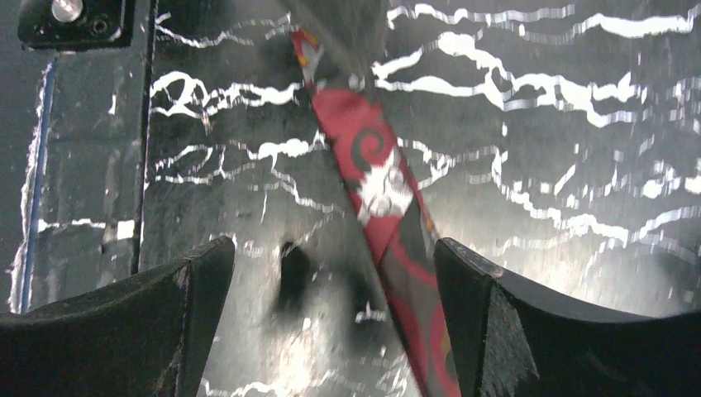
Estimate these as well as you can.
Say whether the arm needs to shift left or right to align with the limp red-and-black patterned fabric necktie at (375, 174).
(a) right (b) left
Answer: (a) right
Along the tool's pointing axis, how far past the tip is the limp red-and-black patterned fabric necktie at (375, 174)?
(a) 8.1 inches (b) 17.0 inches (c) 1.9 inches (d) 3.9 inches
Answer: (c) 1.9 inches
